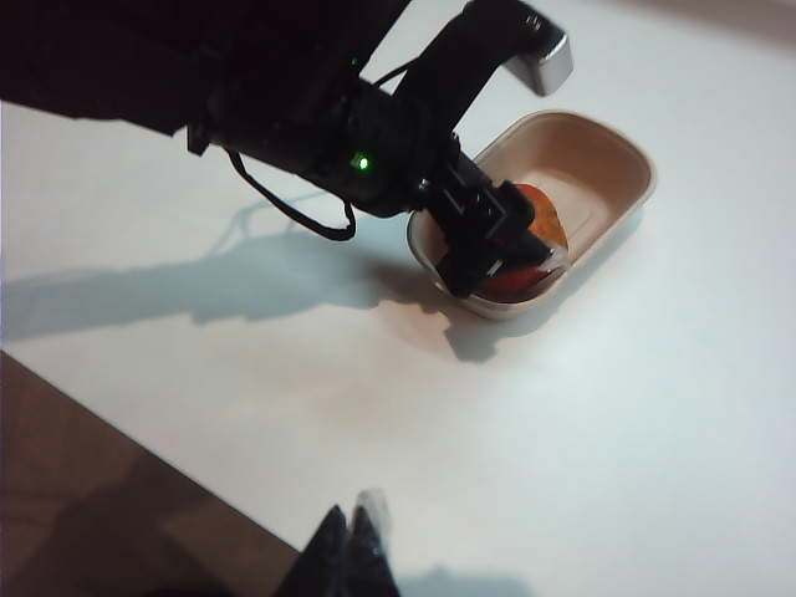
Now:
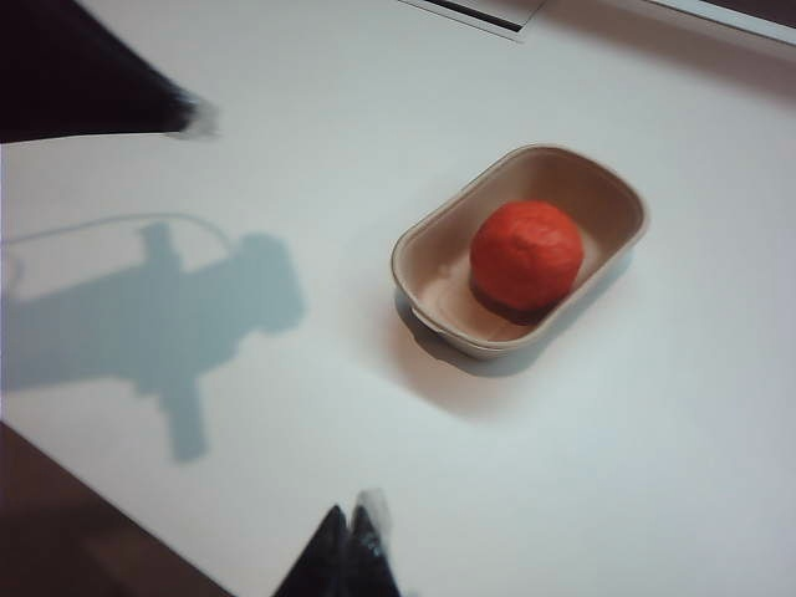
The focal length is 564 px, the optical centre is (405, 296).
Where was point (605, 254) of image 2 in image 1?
[614, 214]
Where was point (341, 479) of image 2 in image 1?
[364, 431]
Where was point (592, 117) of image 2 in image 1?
[604, 78]
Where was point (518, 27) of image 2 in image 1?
out of view
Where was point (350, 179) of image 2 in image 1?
hidden
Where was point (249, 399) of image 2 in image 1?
[278, 361]
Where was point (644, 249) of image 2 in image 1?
[654, 209]
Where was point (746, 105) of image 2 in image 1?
[761, 59]
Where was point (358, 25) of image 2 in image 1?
out of view
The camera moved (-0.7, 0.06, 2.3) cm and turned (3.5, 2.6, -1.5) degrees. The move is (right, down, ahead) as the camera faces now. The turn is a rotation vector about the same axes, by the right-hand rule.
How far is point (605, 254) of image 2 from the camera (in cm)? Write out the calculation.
Match in image 1: (614, 214)
Lens distortion: small
Without the rotation = (614, 214) rotated by (-3.5, -2.6, 1.5) degrees = (586, 255)
Parallax in x = 586 - 605 = -19 px
Pixels from centre = 586 - 405 = 181 px
Depth = (focal length * move right - pixels from centre * move ahead) / parallax = (564 * (-0.7) - 181 * 2.3) / (-19) = (-394.8 - 416.3) / (-19) = -811.1 / (-19) = 42.7 cm
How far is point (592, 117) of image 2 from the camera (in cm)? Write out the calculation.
Match in image 1: (604, 78)
Lens distortion: small
Without the rotation = (604, 78) rotated by (-3.5, -2.6, 1.5) degrees = (577, 124)
Parallax in x = 577 - 592 = -15 px
Pixels from centre = 577 - 405 = 172 px
Depth = (focal length * move right - pixels from centre * move ahead) / parallax = (564 * (-0.7) - 172 * 2.3) / (-15) = (-394.8 - 395.6) / (-15) = -790.4 / (-15) = 52.7 cm
